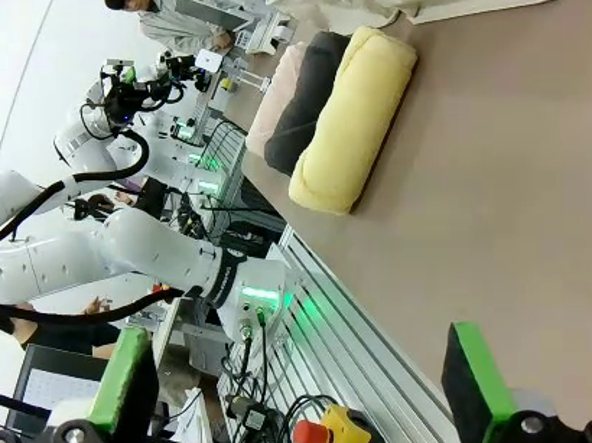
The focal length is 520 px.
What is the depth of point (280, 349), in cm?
100.6
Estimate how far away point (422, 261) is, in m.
0.446
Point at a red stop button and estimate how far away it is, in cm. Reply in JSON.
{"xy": [331, 439], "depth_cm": 62.1}
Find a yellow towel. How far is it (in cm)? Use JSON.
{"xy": [351, 120], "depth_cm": 55.9}
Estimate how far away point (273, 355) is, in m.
1.032
